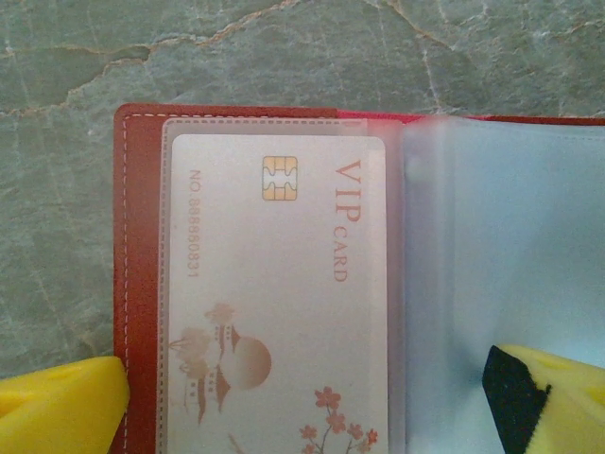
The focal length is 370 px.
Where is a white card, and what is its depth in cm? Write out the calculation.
Pixel: (276, 273)
Opposite edges: (167, 294), (386, 294)
Size in pixels = 386 − 167 = 219 px
Actual size ≈ 5.6 cm
Distance = focal length × actual size ÷ size in pixels = 370 × 5.6 ÷ 219 = 9.5 cm
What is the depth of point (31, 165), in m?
0.099
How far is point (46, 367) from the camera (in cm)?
9.7
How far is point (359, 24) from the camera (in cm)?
10.6
